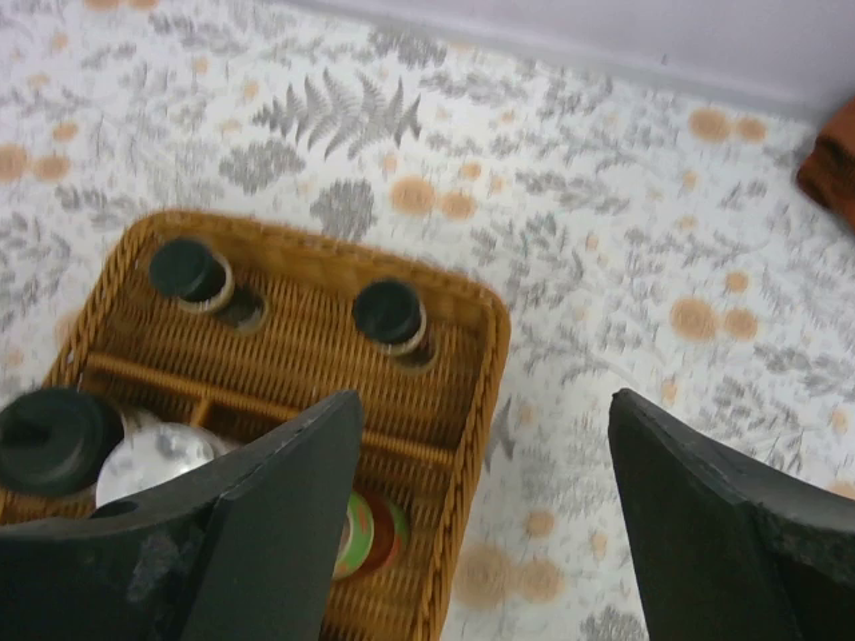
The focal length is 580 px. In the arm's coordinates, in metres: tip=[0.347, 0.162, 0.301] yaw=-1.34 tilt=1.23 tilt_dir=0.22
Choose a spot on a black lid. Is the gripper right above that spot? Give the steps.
Black lid: at (386, 306)
Going straight down, the gripper lands at: (473, 481)
Gap right in the picture ~ -0.052 m
Gap up in the picture ~ 0.097 m
Picture right, in the arm's axes = (cos(yaw), sin(yaw)) = (cos(-1.34), sin(-1.34)) = (0.229, -0.973)
Picture up, in the arm's axes = (-sin(yaw), cos(yaw)) = (0.973, 0.229)
Move = gap right * picture right + gap up * picture up = -0.052 * (0.229, -0.973) + 0.097 * (0.973, 0.229) = (0.082, 0.073) m
Target = tip + move = (0.347, 0.162) + (0.082, 0.073) = (0.429, 0.235) m
Length of the move = sqrt(0.082**2 + 0.073**2) = 0.110 m
Lined up (within 0.02 m)? 0.110 >= 0.02, so no
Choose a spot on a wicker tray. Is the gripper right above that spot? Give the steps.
Wicker tray: at (301, 274)
Going straight down, the gripper lands at: (473, 481)
Gap right in the picture ~ -0.135 m
Gap up in the picture ~ 0.162 m
Picture right, in the arm's axes = (cos(yaw), sin(yaw)) = (cos(-1.34), sin(-1.34)) = (0.229, -0.973)
Picture up, in the arm's axes = (-sin(yaw), cos(yaw)) = (0.973, 0.229)
Move = gap right * picture right + gap up * picture up = -0.135 * (0.229, -0.973) + 0.162 * (0.973, 0.229) = (0.127, 0.168) m
Target = tip + move = (0.347, 0.162) + (0.127, 0.168) = (0.474, 0.330) m
Length of the move = sqrt(0.127**2 + 0.168**2) = 0.211 m
Lined up (within 0.02 m)? 0.211 >= 0.02, so no
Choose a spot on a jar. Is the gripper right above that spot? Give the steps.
Jar: at (190, 270)
Going straight down, the gripper lands at: (473, 481)
Gap right in the picture ~ -0.175 m
Gap up in the picture ~ 0.121 m
Picture right, in the arm's axes = (cos(yaw), sin(yaw)) = (cos(-1.34), sin(-1.34)) = (0.229, -0.973)
Picture up, in the arm's axes = (-sin(yaw), cos(yaw)) = (0.973, 0.229)
Move = gap right * picture right + gap up * picture up = -0.175 * (0.229, -0.973) + 0.121 * (0.973, 0.229) = (0.078, 0.198) m
Target = tip + move = (0.347, 0.162) + (0.078, 0.198) = (0.425, 0.360) m
Length of the move = sqrt(0.078**2 + 0.198**2) = 0.213 m
Lined up (within 0.02 m)? 0.213 >= 0.02, so no
